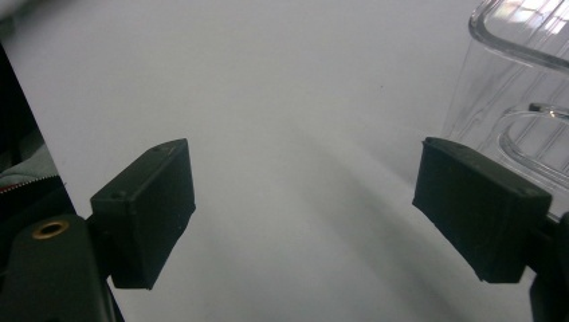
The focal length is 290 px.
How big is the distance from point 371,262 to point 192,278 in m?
0.090

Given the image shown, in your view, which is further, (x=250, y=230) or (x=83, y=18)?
(x=83, y=18)

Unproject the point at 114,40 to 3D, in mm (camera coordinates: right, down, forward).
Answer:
(-159, -113, 272)

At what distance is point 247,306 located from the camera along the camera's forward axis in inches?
5.34

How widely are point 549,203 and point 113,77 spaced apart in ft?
0.941

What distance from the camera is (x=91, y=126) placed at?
22.8 cm

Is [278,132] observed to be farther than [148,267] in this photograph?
Yes

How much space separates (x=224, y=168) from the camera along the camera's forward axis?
6.83 inches

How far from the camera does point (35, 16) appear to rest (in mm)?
346

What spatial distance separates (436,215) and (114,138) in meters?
0.214

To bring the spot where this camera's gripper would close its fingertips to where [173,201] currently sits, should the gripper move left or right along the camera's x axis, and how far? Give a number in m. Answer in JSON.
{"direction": "left", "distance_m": 0.042}

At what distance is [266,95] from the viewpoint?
0.188 m

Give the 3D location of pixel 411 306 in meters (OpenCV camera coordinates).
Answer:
(0.051, 0.059, 0.117)

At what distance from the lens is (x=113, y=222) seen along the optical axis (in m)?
0.066

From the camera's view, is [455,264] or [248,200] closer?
[455,264]

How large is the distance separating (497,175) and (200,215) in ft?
0.456

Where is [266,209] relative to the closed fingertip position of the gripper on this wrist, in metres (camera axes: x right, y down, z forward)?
(-0.018, 0.019, 0.042)

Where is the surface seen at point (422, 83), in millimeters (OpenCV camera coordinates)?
(75, -42, 159)

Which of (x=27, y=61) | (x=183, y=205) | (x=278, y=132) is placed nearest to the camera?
(x=183, y=205)

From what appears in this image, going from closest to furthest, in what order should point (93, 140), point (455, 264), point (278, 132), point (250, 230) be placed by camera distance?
point (455, 264) < point (250, 230) < point (278, 132) < point (93, 140)

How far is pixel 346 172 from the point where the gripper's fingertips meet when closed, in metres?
0.044

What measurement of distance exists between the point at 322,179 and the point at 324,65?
0.078 metres

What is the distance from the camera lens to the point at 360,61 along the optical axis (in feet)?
0.583

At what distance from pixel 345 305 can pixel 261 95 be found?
130 mm

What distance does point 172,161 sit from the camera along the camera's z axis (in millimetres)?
87

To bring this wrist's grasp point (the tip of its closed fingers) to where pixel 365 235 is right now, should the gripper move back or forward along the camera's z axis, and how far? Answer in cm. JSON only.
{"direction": "forward", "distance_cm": 2.1}

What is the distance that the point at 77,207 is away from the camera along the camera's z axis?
7.76 inches
